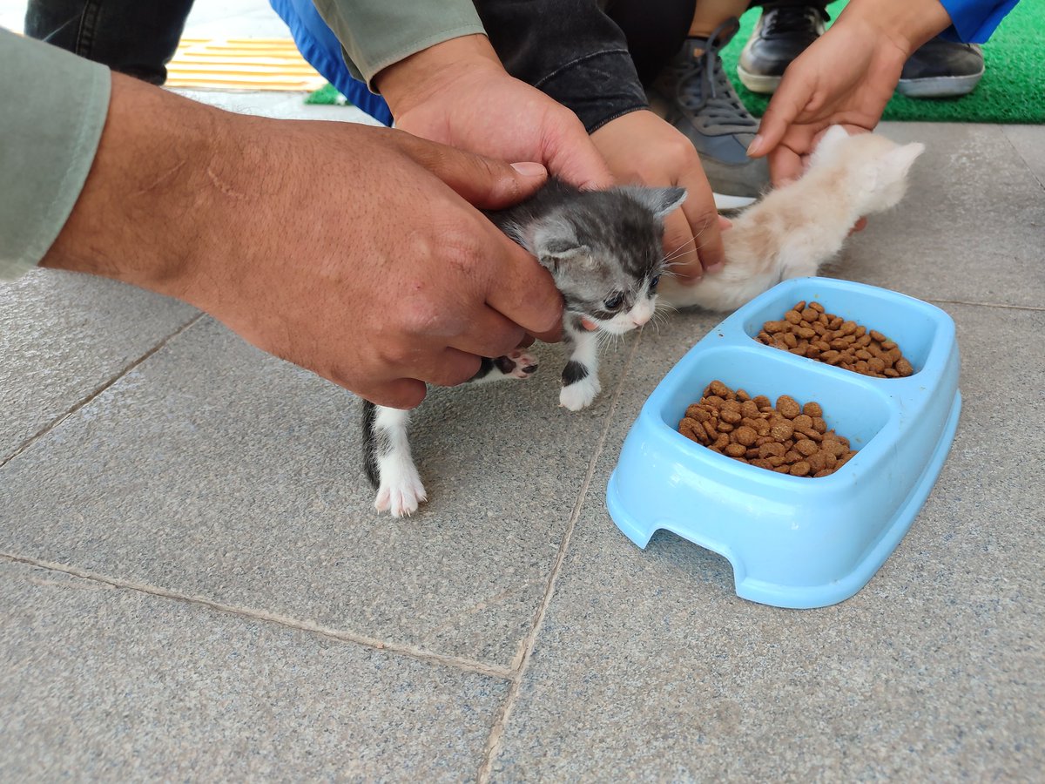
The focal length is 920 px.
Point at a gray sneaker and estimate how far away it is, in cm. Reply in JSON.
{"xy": [711, 117], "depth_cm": 86.5}
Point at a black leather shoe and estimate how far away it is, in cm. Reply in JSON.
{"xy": [941, 70], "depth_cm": 103.2}
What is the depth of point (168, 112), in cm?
41.4
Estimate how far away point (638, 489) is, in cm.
50.8
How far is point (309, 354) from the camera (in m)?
0.46
